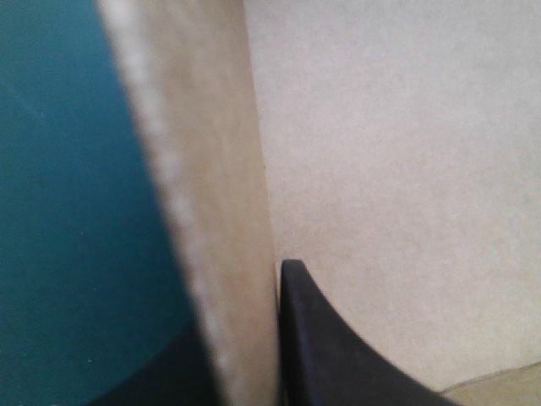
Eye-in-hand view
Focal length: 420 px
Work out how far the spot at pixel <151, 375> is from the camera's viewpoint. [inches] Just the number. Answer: 2.6
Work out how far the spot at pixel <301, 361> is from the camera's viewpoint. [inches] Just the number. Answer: 2.8
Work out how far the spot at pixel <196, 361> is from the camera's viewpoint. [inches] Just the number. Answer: 2.8
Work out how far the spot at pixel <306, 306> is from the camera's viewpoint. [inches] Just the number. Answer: 3.5
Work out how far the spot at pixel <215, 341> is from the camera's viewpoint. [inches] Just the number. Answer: 3.0
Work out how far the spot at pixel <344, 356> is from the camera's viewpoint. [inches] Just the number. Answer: 2.8
